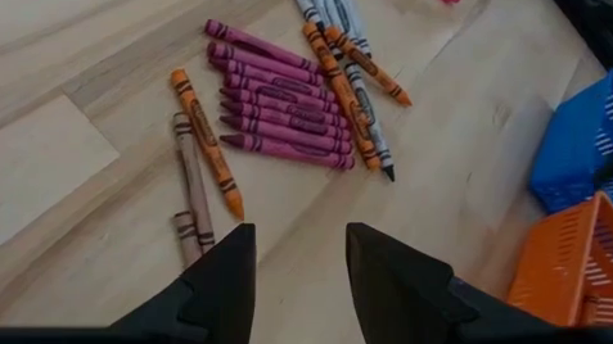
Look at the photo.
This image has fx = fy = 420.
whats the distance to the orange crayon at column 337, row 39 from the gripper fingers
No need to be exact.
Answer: 22 cm.
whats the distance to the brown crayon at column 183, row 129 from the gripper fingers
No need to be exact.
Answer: 14 cm.
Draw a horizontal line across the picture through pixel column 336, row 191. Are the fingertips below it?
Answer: Yes.
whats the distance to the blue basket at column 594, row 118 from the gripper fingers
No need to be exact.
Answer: 38 cm.
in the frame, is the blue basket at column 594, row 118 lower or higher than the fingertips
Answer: Higher.
